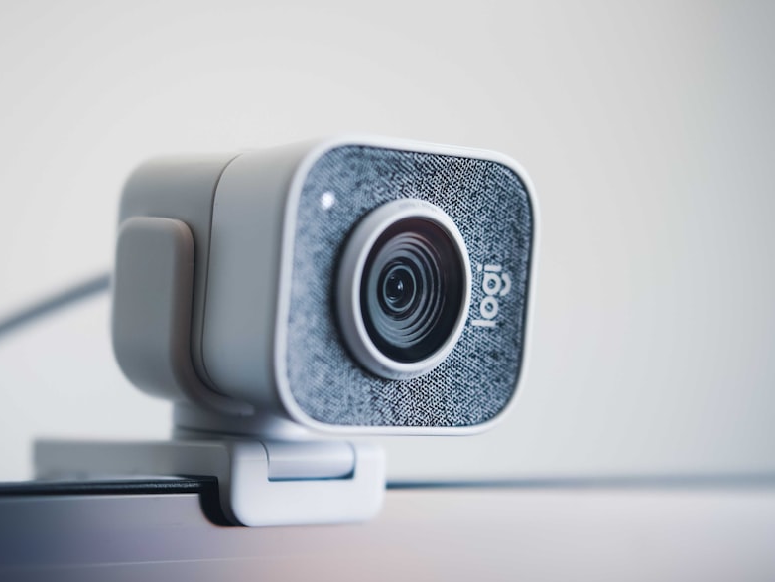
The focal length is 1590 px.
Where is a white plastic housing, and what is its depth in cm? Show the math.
Pixel: (241, 283)
Endpoints: (229, 432), (256, 152)
Span in pixels = sqrt((256 - 229)^2 + (432 - 152)^2) = 281 px
Real span: about 4.4 cm
Distance = focal length * real span / span in pixels = 1590 * 4.4 / 281 = 24.9 cm
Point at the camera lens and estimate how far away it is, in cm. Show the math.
Pixel: (403, 288)
Endpoints: (395, 377), (411, 201)
Span in pixels = sqrt((411 - 395)^2 + (377 - 201)^2) = 177 px
Real span: about 2.8 cm
Distance = focal length * real span / span in pixels = 1590 * 2.8 / 177 = 25.2 cm
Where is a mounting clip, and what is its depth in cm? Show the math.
Pixel: (242, 474)
Endpoints: (34, 453), (382, 489)
Span in pixels = sqrt((382 - 34)^2 + (489 - 453)^2) = 350 px
Real span: about 5.8 cm
Distance = focal length * real span / span in pixels = 1590 * 5.8 / 350 = 26.3 cm
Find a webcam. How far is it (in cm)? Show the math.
Pixel: (322, 312)
Endpoints: (79, 463), (532, 240)
Span in pixels = sqrt((532 - 79)^2 + (463 - 240)^2) = 505 px
Real span: about 8.1 cm
Distance = focal length * real span / span in pixels = 1590 * 8.1 / 505 = 25.5 cm
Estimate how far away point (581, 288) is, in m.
0.449
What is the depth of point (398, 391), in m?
0.250
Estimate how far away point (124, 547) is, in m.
0.249
